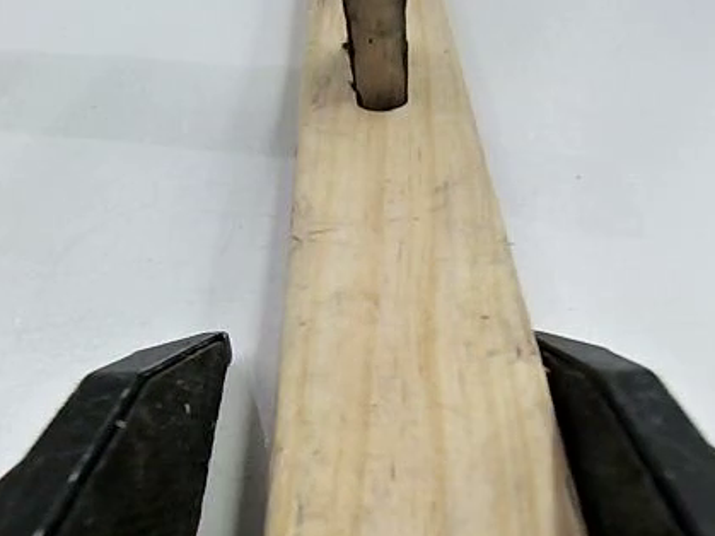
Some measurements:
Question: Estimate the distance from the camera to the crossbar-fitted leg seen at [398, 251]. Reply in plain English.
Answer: From the viewpoint of this photo, the crossbar-fitted leg seen at [398, 251] is 3.6 inches away.

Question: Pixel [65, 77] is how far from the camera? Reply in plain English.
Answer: Relative to the camera, pixel [65, 77] sits at a depth of 6.3 inches.

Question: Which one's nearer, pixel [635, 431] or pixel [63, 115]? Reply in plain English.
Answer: Comparing pixel [635, 431] with pixel [63, 115], the nearer to the camera is pixel [635, 431].

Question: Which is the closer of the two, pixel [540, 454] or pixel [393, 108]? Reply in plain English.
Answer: Comparing how far pixel [540, 454] and pixel [393, 108] are from the camera, the nearer is pixel [540, 454].

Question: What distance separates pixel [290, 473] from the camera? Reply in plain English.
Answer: Seen from the camera, pixel [290, 473] lies at a depth of 2.6 inches.

